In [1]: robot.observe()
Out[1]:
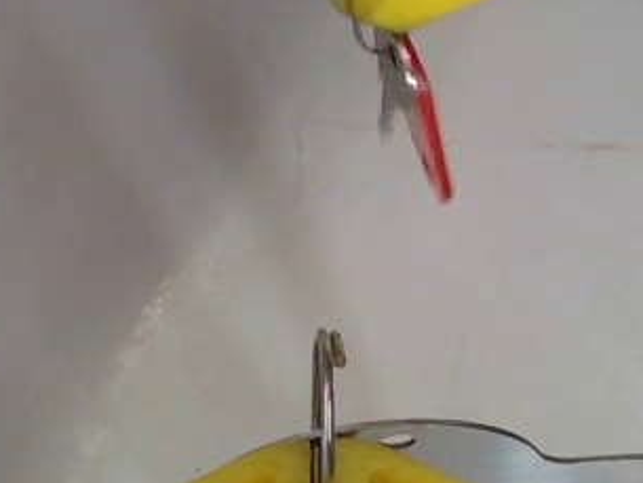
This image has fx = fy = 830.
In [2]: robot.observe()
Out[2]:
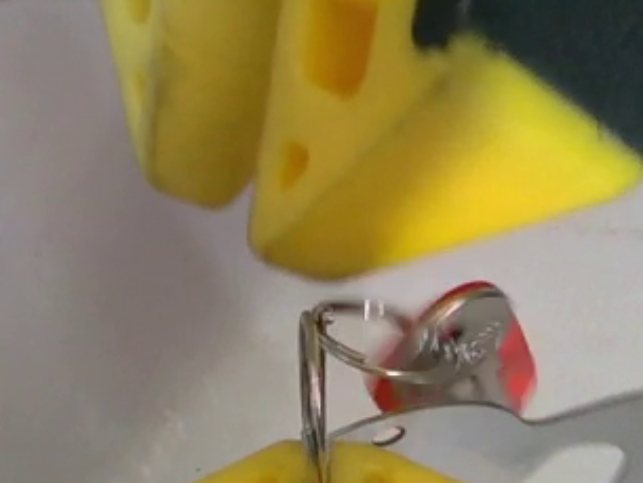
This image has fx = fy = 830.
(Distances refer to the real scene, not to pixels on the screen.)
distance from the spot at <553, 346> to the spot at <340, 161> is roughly 21.3 centimetres
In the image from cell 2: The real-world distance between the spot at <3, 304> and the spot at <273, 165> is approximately 26.4 centimetres.
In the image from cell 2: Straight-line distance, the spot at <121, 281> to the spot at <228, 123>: 21.5 centimetres.
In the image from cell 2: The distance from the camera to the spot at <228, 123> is 11.5 centimetres.
